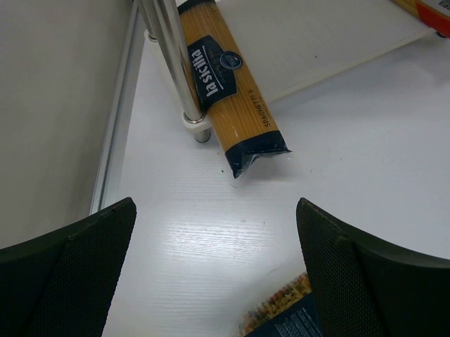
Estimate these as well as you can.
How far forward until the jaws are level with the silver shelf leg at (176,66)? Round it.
17 cm
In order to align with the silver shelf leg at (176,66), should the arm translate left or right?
Left
